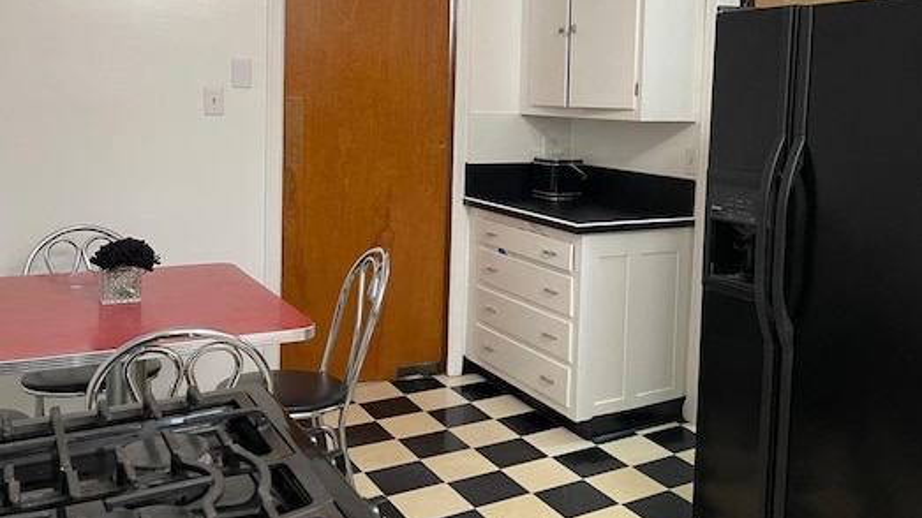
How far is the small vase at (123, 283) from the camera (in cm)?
232.0
